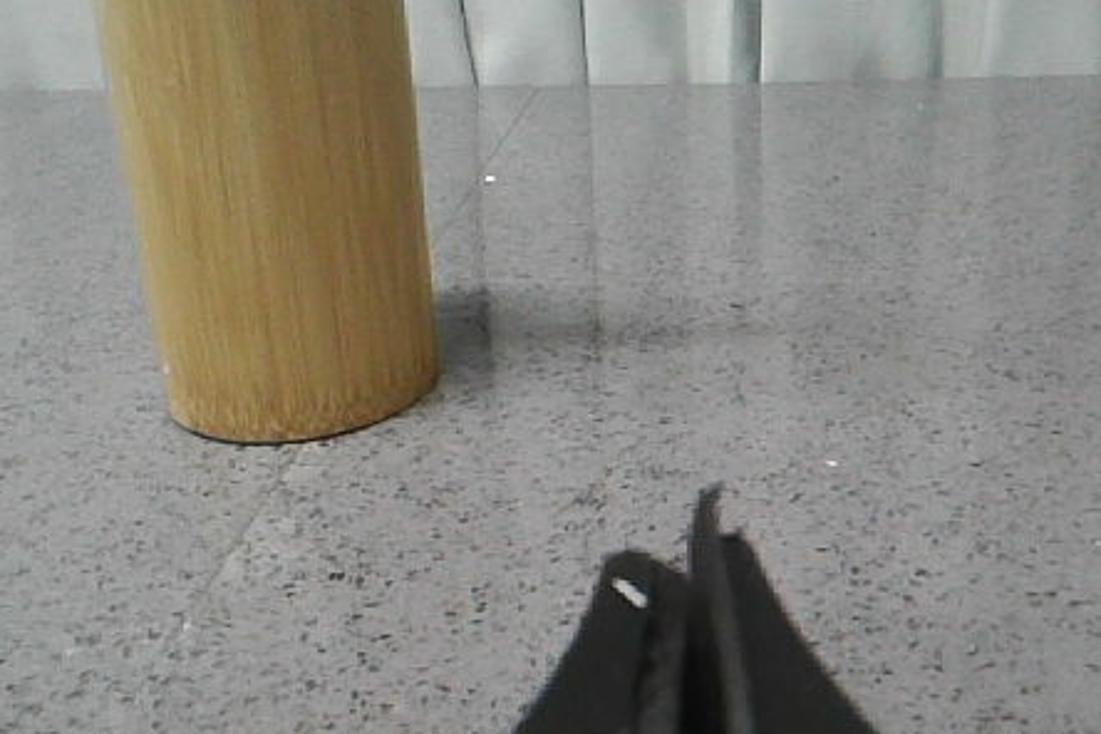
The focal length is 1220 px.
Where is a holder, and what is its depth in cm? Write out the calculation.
Location: (271, 187)
Opposite edges: (133, 204), (419, 169)
Size in pixels = √((419 - 133)² + (204 - 169)²) = 288 px
Actual size ≈ 7.6 cm
Distance from the camera = focal length · actual size / size in pixels = 1220 · 7.6 / 288 = 32.2 cm
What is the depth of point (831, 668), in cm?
25.1
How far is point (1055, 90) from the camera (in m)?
0.714
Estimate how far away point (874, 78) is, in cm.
76.1
